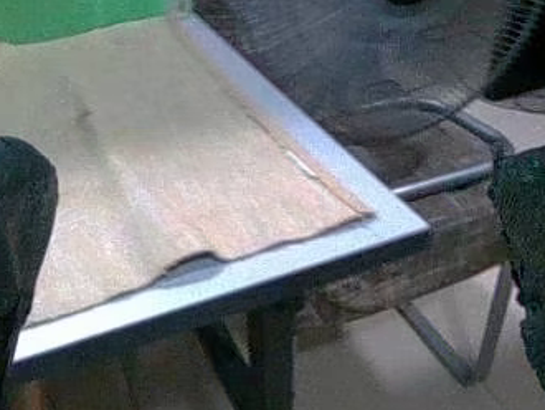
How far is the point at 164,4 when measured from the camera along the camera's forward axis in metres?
0.581

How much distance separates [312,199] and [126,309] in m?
0.123

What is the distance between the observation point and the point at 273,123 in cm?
44.9

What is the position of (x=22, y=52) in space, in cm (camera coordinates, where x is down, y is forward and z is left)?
(-12.6, 53.7, 20.9)

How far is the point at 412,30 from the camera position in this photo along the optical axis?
2.447 feet

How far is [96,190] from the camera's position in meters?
0.384

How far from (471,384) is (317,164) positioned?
773 mm

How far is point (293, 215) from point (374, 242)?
0.045m

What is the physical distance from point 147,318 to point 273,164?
13.6cm

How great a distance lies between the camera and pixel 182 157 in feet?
1.358

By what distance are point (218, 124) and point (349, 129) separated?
0.411m

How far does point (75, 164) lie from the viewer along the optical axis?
1.333 ft

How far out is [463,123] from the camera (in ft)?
3.053

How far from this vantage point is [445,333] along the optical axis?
3.699 feet

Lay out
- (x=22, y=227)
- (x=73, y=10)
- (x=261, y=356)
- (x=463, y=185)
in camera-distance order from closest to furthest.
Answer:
(x=22, y=227), (x=261, y=356), (x=73, y=10), (x=463, y=185)

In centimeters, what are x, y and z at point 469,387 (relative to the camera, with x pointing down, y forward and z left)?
(27.1, 106.9, -29.4)

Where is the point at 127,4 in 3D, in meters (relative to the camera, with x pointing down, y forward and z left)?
(-0.175, 0.566, 0.127)

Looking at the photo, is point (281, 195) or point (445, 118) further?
point (445, 118)

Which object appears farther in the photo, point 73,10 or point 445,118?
point 445,118

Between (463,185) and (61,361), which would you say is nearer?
(61,361)

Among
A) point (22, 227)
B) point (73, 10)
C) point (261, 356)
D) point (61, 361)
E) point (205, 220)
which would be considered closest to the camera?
point (22, 227)

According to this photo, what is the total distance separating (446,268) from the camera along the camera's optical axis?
855mm

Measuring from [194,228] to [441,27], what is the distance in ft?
1.682
